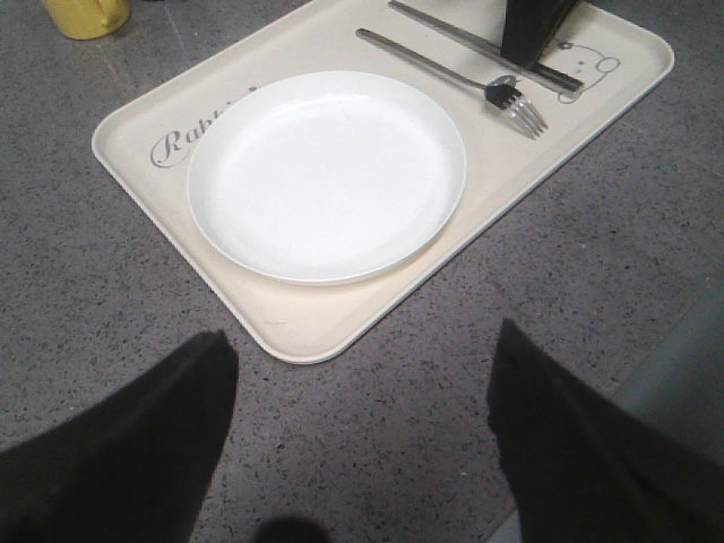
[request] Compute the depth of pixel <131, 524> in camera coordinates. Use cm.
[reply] ~7.9cm
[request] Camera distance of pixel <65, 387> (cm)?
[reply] ~31.2cm
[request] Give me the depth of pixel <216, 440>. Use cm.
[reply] ~10.6cm
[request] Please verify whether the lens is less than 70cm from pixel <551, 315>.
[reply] yep
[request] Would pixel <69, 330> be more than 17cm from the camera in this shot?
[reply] yep
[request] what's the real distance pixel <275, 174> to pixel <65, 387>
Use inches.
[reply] ~7.1in
